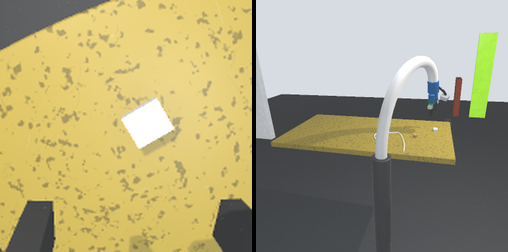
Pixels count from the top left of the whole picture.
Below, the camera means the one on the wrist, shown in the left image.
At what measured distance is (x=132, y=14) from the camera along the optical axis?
7.27 inches

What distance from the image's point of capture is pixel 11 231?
0.735ft

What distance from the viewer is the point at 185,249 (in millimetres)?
221

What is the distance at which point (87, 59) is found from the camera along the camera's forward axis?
0.19 metres

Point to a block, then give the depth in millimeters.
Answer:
[147, 122], 186 millimeters

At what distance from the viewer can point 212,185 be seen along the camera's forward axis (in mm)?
208

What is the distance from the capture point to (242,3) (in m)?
0.18

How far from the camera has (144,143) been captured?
189 mm

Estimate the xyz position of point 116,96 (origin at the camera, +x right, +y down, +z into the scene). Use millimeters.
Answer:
(-7, -21, 197)

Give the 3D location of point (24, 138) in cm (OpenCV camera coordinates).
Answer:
(-8.1, 1.0, 20.5)

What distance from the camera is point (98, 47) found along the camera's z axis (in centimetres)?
19.0
